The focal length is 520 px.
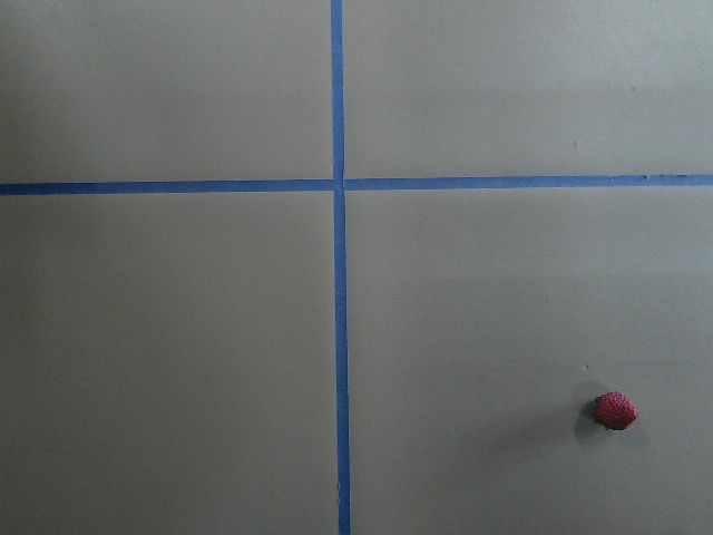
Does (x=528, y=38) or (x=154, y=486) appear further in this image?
(x=528, y=38)

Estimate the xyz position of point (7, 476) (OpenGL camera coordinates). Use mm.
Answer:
(-287, -169, -422)

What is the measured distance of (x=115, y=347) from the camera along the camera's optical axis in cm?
43.0

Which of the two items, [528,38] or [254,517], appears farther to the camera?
[528,38]

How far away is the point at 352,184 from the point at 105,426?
287mm

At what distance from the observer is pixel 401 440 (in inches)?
16.89

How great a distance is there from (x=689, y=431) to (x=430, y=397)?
22.1 centimetres

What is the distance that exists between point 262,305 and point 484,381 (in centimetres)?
19.6

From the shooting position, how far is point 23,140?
0.438 m

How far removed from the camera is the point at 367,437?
42.9 cm

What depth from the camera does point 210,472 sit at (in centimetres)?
42.5

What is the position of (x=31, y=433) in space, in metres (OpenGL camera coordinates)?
(-0.268, -0.134, -0.424)

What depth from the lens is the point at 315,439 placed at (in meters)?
0.428

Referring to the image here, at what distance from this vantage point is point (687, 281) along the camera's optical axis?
44.3cm

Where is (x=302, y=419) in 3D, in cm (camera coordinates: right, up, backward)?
(-4.5, -12.3, -42.9)

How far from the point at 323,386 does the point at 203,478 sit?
0.405 ft

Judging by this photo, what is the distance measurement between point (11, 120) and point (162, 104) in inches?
5.06

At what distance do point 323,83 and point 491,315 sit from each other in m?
0.245

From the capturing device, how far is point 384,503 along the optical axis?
16.77 inches

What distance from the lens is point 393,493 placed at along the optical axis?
0.427 meters
